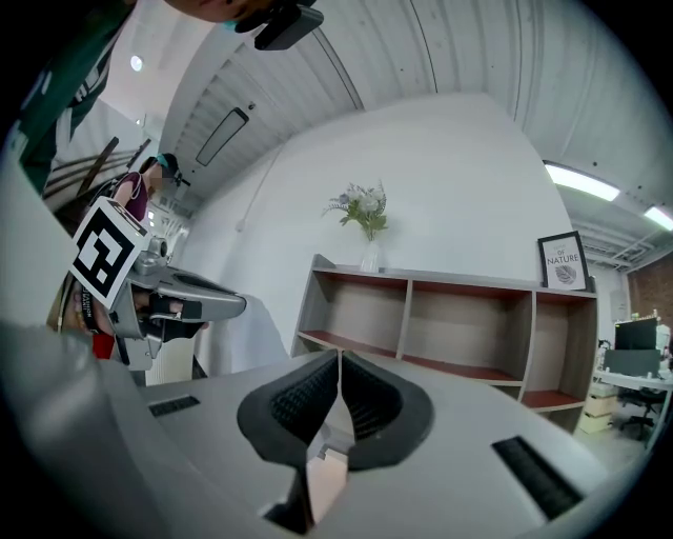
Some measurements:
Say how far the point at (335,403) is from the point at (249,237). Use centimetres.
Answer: 118.7 centimetres
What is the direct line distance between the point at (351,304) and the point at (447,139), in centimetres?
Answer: 98.0 centimetres
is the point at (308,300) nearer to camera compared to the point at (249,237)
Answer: yes
